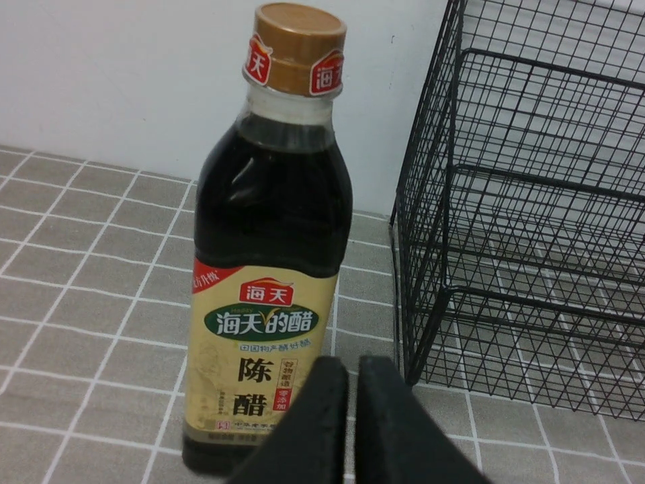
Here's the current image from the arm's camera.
<question>Find the distance between pixel (x=476, y=115) and the camera. Round it.</question>
<answer>~21in</answer>
<question>camera to pixel (x=511, y=405) distance pls
Round it.</question>
<answer>~17in</answer>
<question>Tell me the distance from the camera to pixel (x=608, y=132). Round it.</question>
<answer>~21in</answer>
